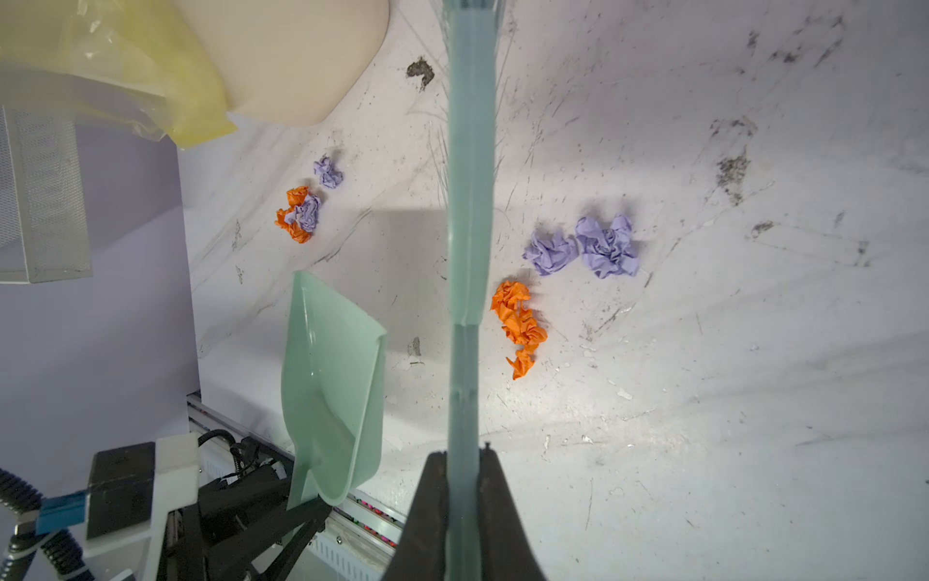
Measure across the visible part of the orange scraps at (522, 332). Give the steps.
Physical size ~ 6.9 cm
Edge pixels: (506, 281), (533, 365)
Size in the image = sqrt((533 - 506)**2 + (365 - 281)**2) = 88 px
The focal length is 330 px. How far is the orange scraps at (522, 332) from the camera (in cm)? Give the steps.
Depth = focal length * physical size / size in the image = 330 * 6.9 / 88 = 25.9 cm
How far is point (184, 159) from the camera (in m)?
0.550
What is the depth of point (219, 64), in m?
0.250
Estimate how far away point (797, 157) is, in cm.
18.3
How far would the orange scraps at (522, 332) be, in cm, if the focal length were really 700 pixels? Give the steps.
Depth = focal length * physical size / size in the image = 700 * 6.9 / 88 = 54.9 cm
